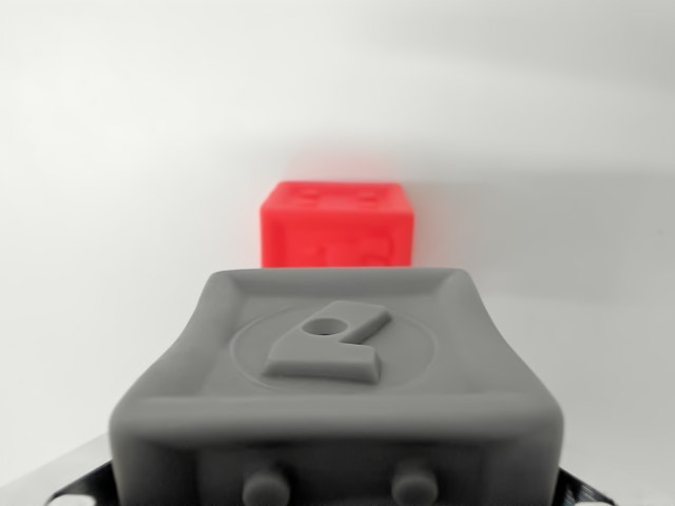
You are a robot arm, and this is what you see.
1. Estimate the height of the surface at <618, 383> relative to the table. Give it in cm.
0.0
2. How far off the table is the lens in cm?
23.2
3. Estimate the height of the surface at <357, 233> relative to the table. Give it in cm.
5.0
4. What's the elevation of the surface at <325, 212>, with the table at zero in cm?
4.9
